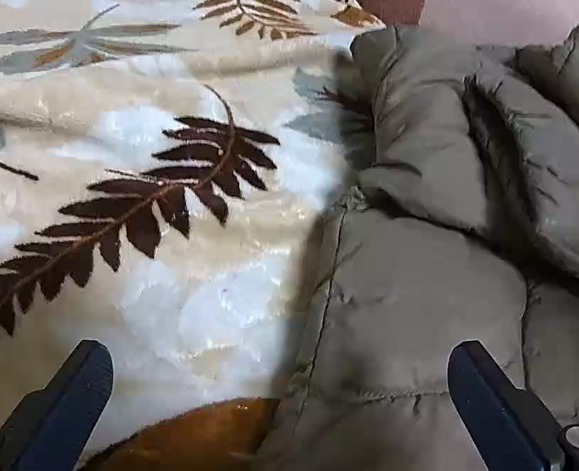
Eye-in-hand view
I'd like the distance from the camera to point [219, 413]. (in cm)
15cm
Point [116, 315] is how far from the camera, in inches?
6in
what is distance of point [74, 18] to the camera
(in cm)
30cm
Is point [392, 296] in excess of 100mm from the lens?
yes
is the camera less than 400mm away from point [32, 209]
yes
